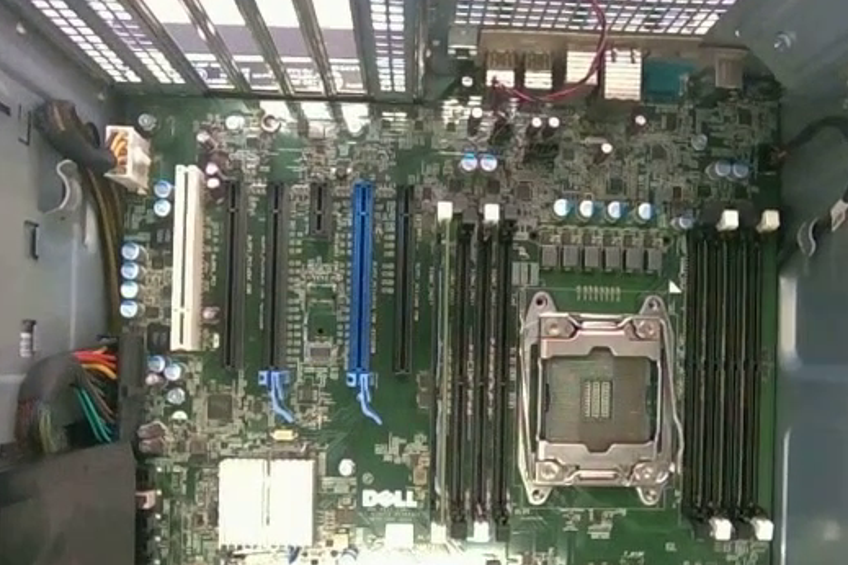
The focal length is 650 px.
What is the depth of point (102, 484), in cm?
25.7
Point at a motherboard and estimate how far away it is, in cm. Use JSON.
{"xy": [458, 335], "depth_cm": 31.5}
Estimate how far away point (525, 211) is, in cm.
31.9
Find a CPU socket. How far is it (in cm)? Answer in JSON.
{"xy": [600, 425], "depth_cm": 31.6}
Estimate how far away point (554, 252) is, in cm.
31.5
